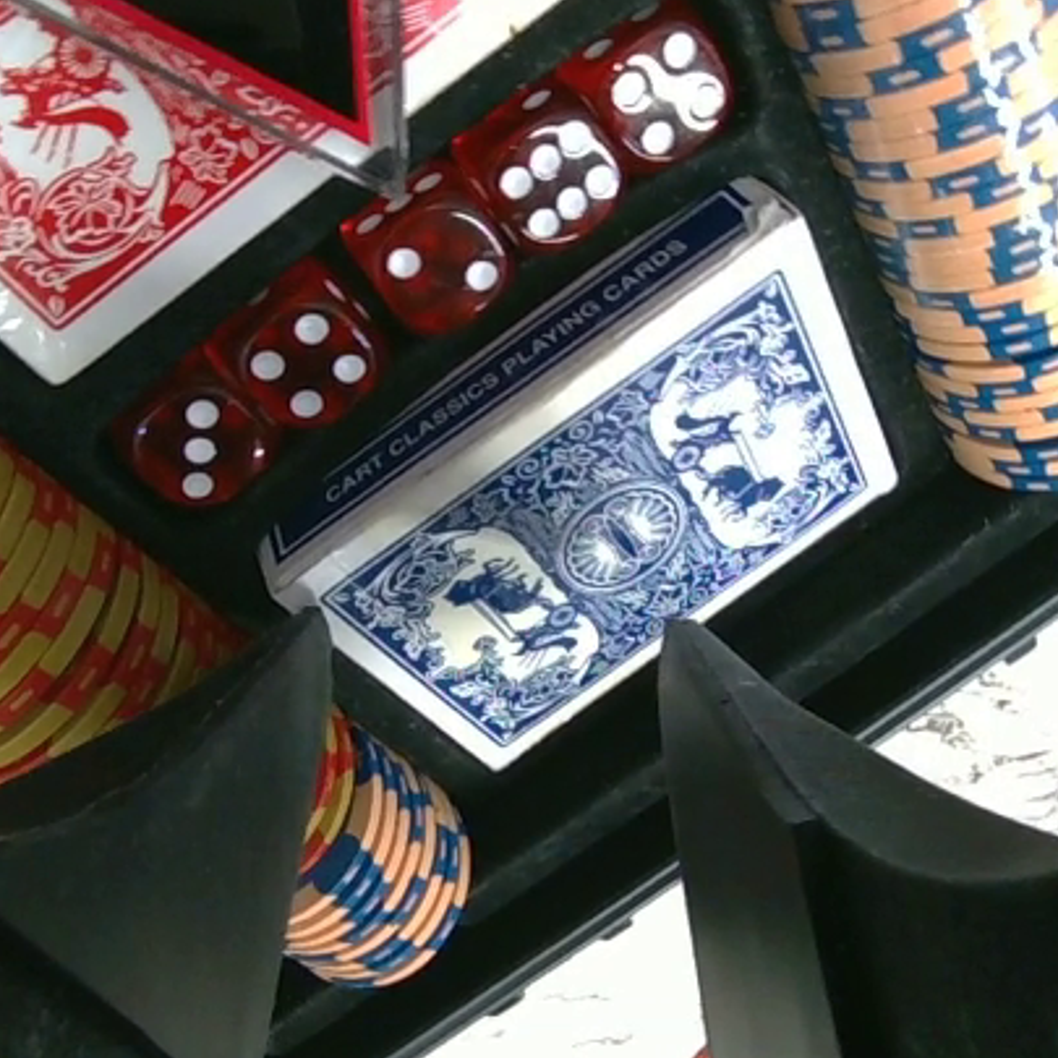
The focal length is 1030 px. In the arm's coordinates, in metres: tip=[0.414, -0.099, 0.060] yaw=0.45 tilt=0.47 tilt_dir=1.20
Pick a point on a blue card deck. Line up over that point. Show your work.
Blue card deck: at (596, 515)
Going straight down, the gripper lands at: (473, 604)
Error right in the picture ≈ 0.019 m
Error up in the picture ≈ 0.013 m
Picture right, in the arm's axes = (cos(yaw), sin(yaw)) = (cos(0.45), sin(0.45)) = (0.900, 0.435)
Picture up, in the arm's axes = (-sin(yaw), cos(yaw)) = (-0.435, 0.900)
Move = error right * picture right + error up * picture up = 0.019 * (0.900, 0.435) + 0.013 * (-0.435, 0.900) = (0.011, 0.020) m
Target = tip + move = (0.414, -0.099) + (0.011, 0.020) = (0.425, -0.079) m
Length of the move = sqrt(0.011^2 + 0.020^2) = 0.023 m
Lined up already (within 0.02 m)? 0.023 >= 0.02, so no
